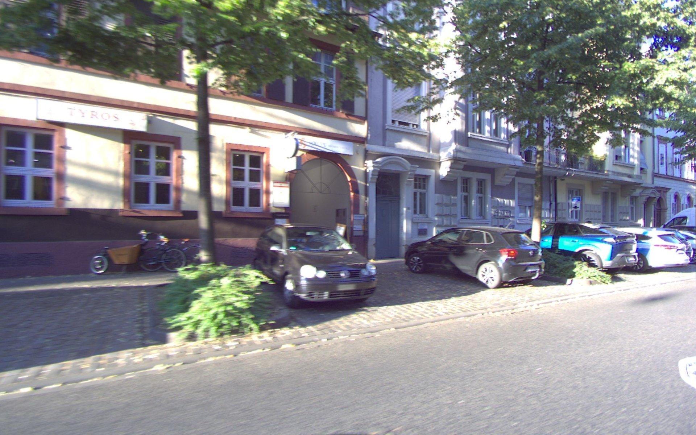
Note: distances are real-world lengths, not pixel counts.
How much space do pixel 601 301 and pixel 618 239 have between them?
4867mm

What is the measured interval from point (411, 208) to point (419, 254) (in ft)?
15.5

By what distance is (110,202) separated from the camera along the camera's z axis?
9.75 m

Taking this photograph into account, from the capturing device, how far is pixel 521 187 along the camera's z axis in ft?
63.2

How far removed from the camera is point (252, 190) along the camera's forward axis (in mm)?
14693

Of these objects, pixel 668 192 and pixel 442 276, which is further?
pixel 668 192

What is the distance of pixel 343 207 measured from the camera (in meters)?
14.6

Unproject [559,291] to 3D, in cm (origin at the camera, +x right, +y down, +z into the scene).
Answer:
(477, 157, 813)

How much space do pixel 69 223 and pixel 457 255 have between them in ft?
33.4

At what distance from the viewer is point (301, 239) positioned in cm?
879

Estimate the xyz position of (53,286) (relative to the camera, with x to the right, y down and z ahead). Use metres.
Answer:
(-6.33, 1.35, 7.60)

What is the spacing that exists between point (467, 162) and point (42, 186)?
17800 mm

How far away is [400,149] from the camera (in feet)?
47.7

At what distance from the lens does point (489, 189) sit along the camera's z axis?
17.7 m

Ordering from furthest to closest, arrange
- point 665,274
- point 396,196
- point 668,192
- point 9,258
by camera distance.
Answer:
point 668,192 > point 396,196 > point 665,274 > point 9,258

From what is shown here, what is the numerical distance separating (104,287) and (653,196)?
35.3m

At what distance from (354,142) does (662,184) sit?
2799 centimetres

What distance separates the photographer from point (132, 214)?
10.0 metres

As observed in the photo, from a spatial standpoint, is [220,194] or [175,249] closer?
[175,249]

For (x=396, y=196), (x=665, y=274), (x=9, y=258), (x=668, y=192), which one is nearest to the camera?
(x=9, y=258)

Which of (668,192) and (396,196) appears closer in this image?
(396,196)

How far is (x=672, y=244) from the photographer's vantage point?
1189cm

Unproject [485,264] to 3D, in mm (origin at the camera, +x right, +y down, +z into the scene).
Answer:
(3329, 1055, 8844)
